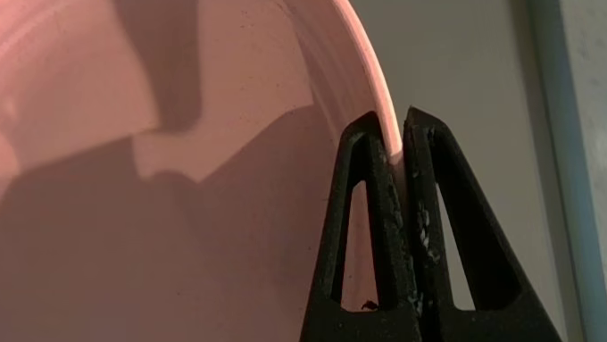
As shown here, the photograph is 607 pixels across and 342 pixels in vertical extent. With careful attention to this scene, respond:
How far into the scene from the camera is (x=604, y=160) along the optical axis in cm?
27.0

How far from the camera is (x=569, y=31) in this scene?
0.263 meters

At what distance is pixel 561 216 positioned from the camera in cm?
29.8

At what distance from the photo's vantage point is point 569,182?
290mm
